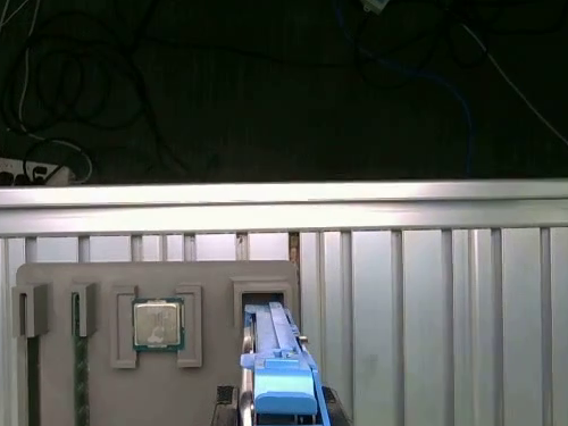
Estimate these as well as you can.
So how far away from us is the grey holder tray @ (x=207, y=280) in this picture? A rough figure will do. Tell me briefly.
Somewhere near 33 centimeters.
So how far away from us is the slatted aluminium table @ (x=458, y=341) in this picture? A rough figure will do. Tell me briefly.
Somewhere near 36 centimeters.
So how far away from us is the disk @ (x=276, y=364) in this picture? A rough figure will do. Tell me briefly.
Somewhere near 14 centimeters.
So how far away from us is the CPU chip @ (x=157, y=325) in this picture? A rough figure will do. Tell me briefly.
Somewhere near 31 centimeters.
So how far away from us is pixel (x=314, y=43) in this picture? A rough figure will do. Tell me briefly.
Somewhere near 122 centimeters.
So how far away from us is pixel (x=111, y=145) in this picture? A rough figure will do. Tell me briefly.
Somewhere near 115 centimeters.
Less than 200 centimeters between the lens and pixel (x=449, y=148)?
Yes
